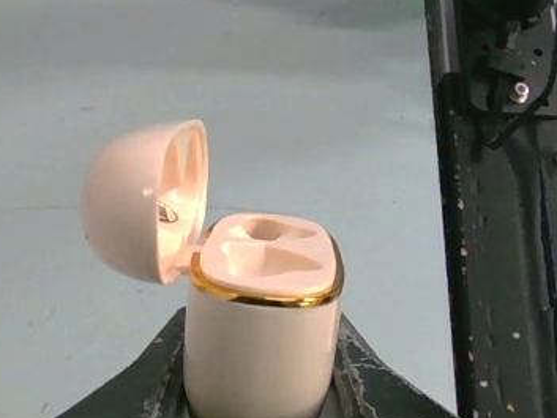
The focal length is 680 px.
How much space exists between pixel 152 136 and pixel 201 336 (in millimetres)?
30

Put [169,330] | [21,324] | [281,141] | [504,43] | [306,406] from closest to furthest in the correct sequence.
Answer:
[306,406]
[169,330]
[21,324]
[281,141]
[504,43]

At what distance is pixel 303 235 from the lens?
0.11 meters

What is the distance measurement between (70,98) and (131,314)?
0.15 meters

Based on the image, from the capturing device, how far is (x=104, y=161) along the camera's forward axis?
0.10 m

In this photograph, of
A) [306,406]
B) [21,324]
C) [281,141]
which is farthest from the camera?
[281,141]

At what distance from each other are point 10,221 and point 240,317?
354mm

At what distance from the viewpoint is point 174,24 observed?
0.47 m

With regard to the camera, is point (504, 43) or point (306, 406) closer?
point (306, 406)

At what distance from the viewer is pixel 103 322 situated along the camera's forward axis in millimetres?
395

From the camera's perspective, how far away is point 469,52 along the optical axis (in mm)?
479

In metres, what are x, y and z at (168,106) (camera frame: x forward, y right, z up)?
(0.447, -0.072, 0.067)

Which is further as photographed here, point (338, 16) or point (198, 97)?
point (338, 16)

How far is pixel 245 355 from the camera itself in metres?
0.09

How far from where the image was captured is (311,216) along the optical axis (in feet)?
1.43

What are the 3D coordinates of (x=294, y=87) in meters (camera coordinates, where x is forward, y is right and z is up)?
(0.465, 0.011, 0.082)

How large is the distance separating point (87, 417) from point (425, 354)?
0.35 m

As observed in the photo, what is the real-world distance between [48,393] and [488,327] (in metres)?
0.27

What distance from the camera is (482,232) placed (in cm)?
44.4

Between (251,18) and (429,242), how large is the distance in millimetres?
197

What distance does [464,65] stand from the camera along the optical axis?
0.48 m

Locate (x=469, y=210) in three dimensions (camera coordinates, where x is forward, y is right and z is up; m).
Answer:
(0.449, 0.126, -0.001)

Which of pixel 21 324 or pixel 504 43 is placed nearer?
pixel 21 324
